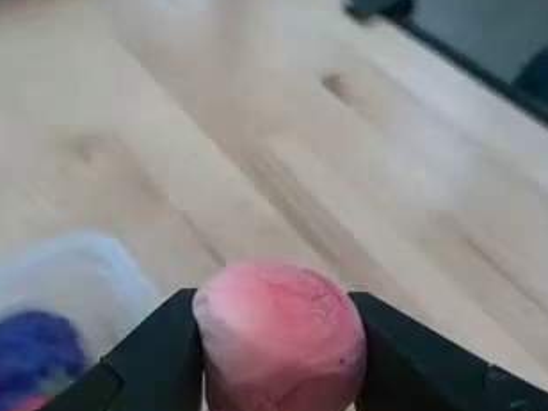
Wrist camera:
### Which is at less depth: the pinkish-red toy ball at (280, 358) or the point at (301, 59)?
The pinkish-red toy ball at (280, 358) is the nearer one.

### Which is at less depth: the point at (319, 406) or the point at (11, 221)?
The point at (319, 406) is the nearer one.

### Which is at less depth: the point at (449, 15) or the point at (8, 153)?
The point at (8, 153) is the nearer one.

